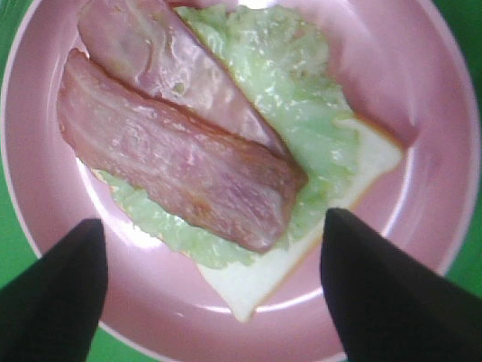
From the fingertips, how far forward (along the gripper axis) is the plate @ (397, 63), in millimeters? 75 mm ahead.
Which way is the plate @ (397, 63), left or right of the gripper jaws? Right for the plate @ (397, 63).
